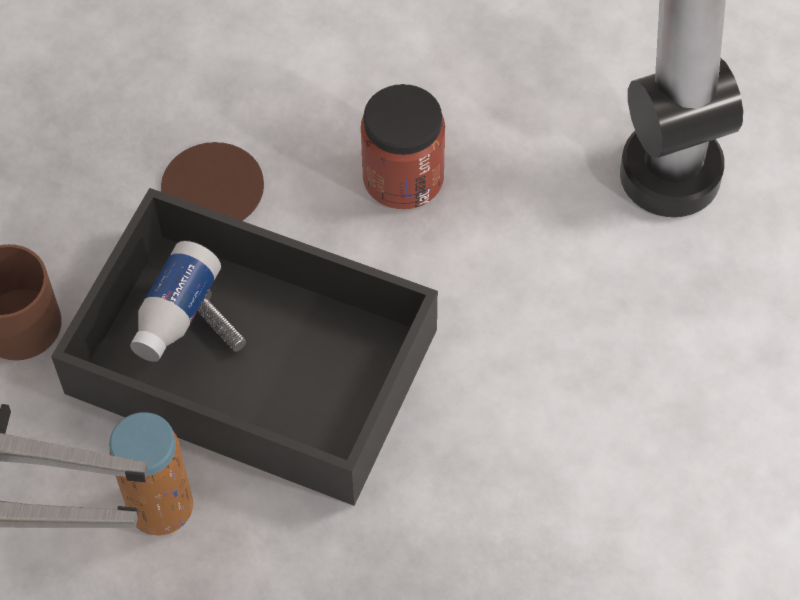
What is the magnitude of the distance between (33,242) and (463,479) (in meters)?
0.496

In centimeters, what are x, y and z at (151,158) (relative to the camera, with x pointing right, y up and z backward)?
(-25.4, 14.5, -189.5)

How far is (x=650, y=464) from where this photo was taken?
171.9 cm

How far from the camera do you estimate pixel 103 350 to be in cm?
178.0

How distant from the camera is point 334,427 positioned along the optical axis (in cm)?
173.8

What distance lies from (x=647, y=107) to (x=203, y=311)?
0.464m

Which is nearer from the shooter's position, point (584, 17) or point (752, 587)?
point (752, 587)

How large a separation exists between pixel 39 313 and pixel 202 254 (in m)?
0.161

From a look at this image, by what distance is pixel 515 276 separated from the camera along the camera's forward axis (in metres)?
1.822

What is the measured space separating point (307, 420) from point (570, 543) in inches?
10.67

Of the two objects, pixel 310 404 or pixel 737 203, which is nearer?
pixel 310 404

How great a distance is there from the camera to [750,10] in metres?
1.986

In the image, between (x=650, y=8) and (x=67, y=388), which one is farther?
(x=650, y=8)

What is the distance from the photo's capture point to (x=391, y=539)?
168.4cm

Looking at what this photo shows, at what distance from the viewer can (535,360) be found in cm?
177.5

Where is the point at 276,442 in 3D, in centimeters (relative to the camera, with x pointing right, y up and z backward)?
(-11.0, -12.7, -165.0)

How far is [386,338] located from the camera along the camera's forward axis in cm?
178.5
